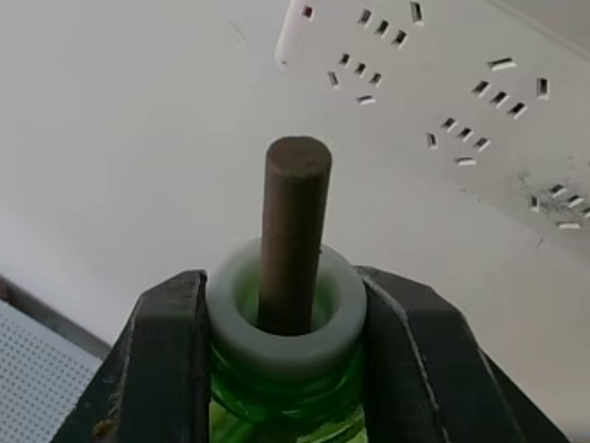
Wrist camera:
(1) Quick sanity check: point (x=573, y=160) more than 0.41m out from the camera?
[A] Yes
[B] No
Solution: B
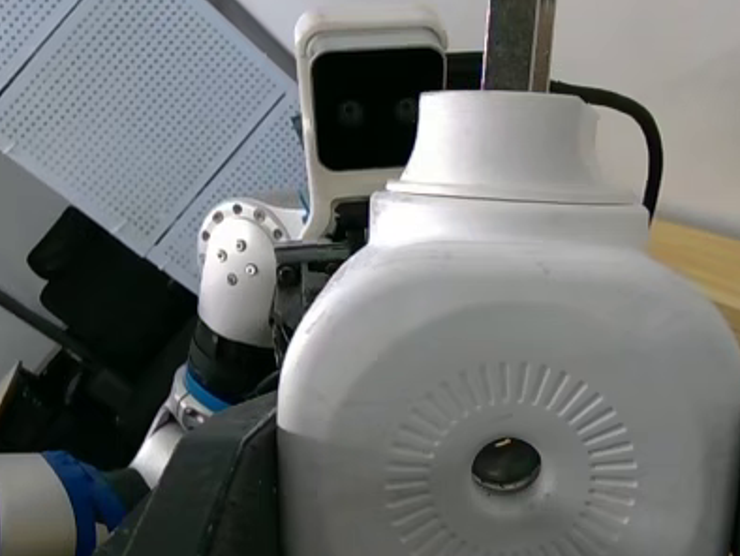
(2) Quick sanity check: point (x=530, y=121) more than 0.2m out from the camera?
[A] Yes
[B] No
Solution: B
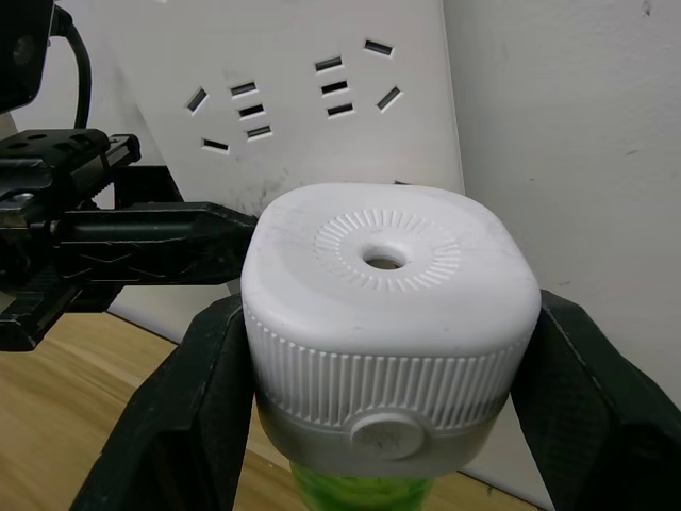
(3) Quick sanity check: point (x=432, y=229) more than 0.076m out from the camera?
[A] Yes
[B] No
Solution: A
